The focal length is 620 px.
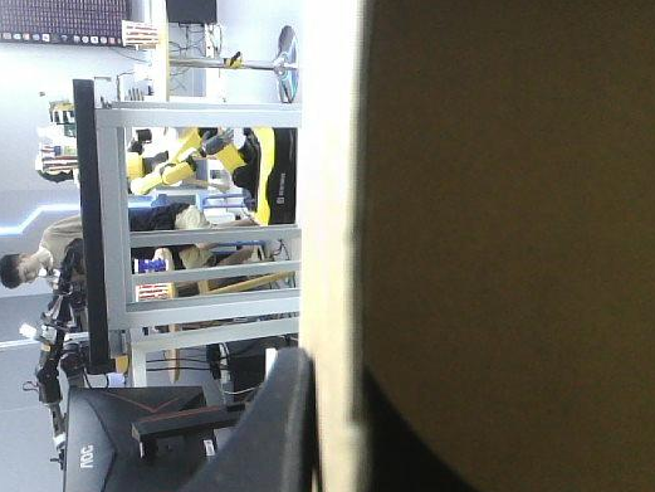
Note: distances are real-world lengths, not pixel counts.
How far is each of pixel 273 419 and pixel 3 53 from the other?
609.4 cm

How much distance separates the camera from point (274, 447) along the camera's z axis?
3.22 inches

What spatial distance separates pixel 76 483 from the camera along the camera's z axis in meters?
1.72

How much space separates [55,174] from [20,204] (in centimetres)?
239.1

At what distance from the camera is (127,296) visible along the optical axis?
6.793 ft

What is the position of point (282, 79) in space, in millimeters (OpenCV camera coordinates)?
(-338, -1240, 4603)

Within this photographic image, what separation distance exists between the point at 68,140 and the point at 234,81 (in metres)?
2.40

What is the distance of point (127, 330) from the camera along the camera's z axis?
216.7cm

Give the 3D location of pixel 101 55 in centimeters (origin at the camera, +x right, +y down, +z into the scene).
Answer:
(-204.0, -171.6, 556.1)

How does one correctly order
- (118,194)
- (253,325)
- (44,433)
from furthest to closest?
1. (44,433)
2. (253,325)
3. (118,194)

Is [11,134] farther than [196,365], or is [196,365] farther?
[11,134]

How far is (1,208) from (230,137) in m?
2.35

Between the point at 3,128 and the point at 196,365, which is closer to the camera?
the point at 196,365

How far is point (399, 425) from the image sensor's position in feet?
0.29

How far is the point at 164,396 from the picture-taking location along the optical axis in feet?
6.82

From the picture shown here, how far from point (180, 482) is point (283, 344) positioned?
1.26 metres

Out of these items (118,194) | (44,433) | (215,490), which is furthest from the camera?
(44,433)

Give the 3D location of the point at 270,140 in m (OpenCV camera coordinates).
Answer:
(-0.381, -0.712, 4.153)

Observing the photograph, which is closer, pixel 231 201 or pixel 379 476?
pixel 379 476

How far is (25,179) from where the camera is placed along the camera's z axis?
5.46 metres

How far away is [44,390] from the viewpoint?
235.2 centimetres

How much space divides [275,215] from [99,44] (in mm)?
2614

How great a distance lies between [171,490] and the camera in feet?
5.59
